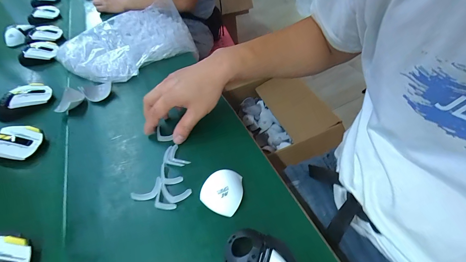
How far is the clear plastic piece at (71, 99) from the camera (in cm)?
48.5
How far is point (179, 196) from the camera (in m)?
0.335
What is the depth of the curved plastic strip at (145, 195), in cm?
33.8
